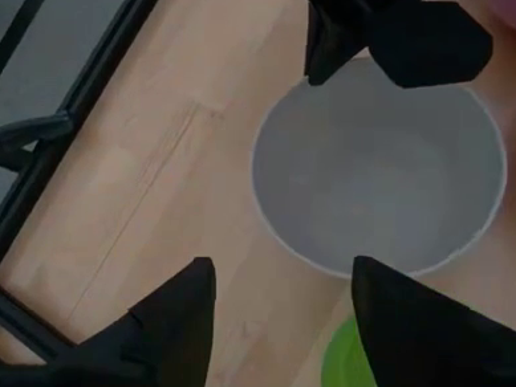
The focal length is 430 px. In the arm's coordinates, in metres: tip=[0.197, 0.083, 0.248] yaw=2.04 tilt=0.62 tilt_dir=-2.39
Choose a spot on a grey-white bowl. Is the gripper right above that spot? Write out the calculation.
Grey-white bowl: pixel (380, 179)
Spot straight below the gripper: (325, 301)
Offset right in the picture ~ 0.051 m
Offset up in the picture ~ 0.101 m
Picture right, in the arm's axes = (cos(yaw), sin(yaw)) = (cos(2.04), sin(2.04)) = (-0.452, 0.892)
Picture up, in the arm's axes = (-sin(yaw), cos(yaw)) = (-0.892, -0.452)
Move = offset right * picture right + offset up * picture up = 0.051 * (-0.452, 0.892) + 0.101 * (-0.892, -0.452) = (-0.113, 0.000) m
New position = tip + move = (0.197, 0.083) + (-0.113, 0.000) = (0.084, 0.083) m
Length of the move = sqrt((-0.113)**2 + 0.000**2) = 0.113 m
Lined up (within 0.02 m)? 0.113 >= 0.02, so no
